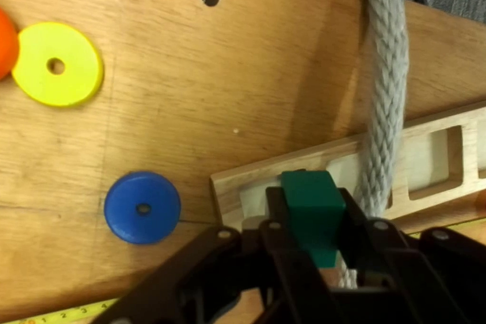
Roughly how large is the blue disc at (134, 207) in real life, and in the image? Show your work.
Real size ≈ 3.6 cm
Opposite edges: (104, 207), (180, 207)
Size in the image = 180 − 104 = 76 px
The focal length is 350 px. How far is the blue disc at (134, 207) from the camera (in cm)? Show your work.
Distance = focal length × real size / size in the image = 350 × 3.6 / 76 = 16.6 cm
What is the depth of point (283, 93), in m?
0.186
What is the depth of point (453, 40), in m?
0.203
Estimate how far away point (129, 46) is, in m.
0.163
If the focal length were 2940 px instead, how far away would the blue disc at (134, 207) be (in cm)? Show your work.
Distance = focal length × real size / size in the image = 2940 × 3.6 / 76 = 139.3 cm
